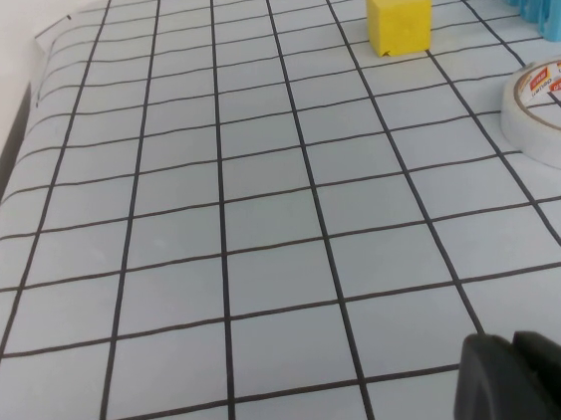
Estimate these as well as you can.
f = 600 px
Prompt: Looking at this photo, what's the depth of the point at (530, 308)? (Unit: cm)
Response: 25.9 cm

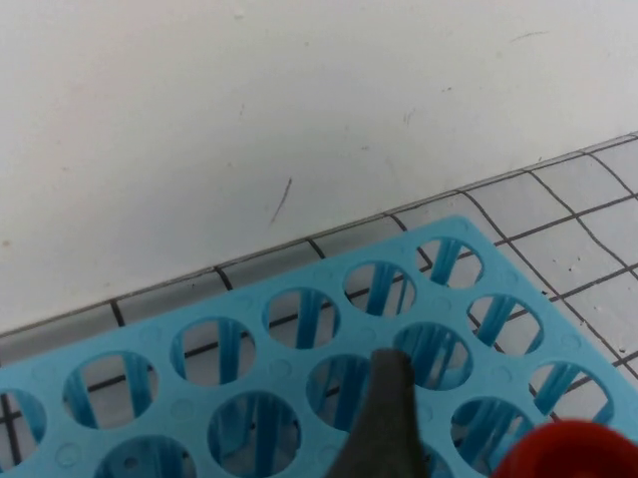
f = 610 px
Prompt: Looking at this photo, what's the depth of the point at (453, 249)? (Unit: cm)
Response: 25.2 cm

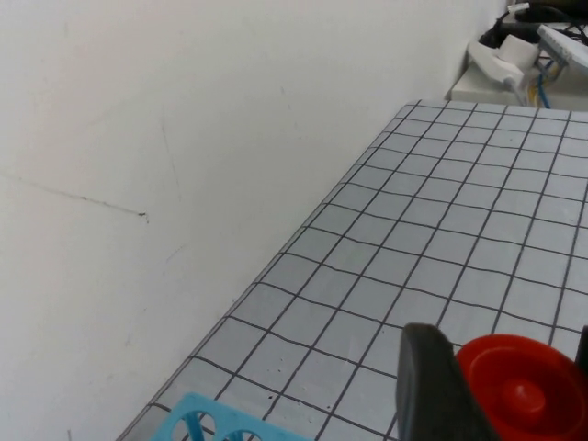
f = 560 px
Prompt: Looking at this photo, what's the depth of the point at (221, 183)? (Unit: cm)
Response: 44.0 cm

